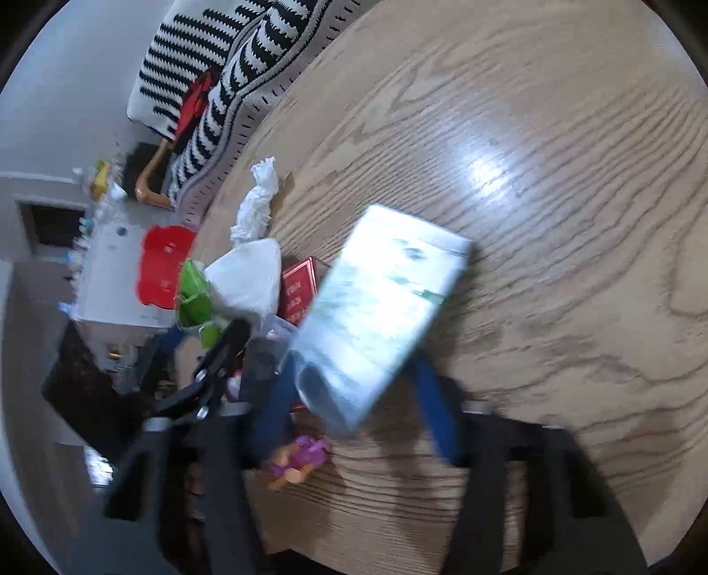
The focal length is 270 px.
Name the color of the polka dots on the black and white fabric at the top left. No polka dots; it's striped
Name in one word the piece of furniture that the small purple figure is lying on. Table
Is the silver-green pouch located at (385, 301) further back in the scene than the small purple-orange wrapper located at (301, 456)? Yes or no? No
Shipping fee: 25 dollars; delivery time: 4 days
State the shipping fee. 25 dollars
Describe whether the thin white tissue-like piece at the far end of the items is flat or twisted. Twisted and crumpled
